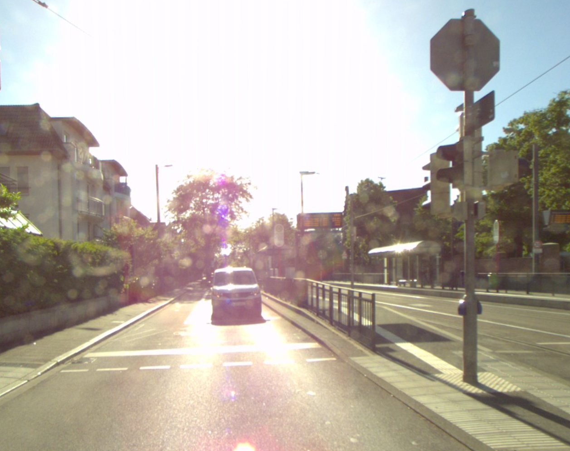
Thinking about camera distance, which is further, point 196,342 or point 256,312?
point 256,312

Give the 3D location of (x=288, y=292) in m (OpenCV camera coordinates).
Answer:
(0.03, 2.72, 16.83)

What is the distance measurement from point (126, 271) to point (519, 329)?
15.0m

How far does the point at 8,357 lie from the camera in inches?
290

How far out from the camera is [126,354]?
27.2 feet

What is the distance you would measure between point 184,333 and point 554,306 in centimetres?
1322

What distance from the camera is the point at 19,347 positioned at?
8.24 metres

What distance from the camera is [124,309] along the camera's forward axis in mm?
17652

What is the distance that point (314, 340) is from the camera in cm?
913

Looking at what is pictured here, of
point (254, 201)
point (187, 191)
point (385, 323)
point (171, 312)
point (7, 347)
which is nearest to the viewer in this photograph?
point (7, 347)

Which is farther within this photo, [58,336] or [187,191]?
[187,191]

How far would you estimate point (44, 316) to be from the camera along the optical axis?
9661 millimetres

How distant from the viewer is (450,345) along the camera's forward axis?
8164 millimetres

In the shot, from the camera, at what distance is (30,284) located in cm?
872

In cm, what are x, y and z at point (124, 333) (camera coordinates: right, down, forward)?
(-487, 321, 1158)

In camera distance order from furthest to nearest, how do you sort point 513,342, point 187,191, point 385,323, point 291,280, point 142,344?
point 187,191
point 291,280
point 385,323
point 142,344
point 513,342

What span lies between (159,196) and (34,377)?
25485mm

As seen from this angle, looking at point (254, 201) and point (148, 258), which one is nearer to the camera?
point (148, 258)

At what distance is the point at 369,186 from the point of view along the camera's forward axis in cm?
6591

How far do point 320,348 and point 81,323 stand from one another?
8.27 m

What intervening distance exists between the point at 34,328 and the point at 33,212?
16.1m

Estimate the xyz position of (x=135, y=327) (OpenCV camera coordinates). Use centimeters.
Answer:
(-511, 338, 1306)

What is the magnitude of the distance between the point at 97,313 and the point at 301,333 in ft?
27.0
